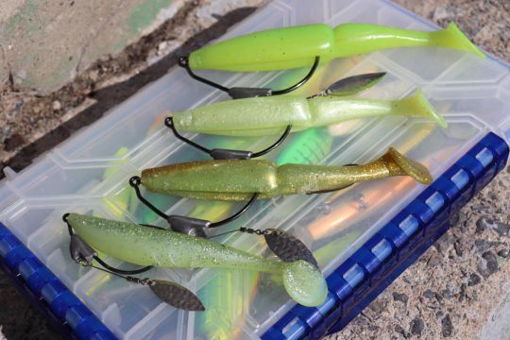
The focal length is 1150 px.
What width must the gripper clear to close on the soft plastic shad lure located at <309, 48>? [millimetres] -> 20 millimetres
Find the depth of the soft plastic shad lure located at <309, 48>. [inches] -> 18.9 inches
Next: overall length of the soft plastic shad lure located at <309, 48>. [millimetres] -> 120 millimetres
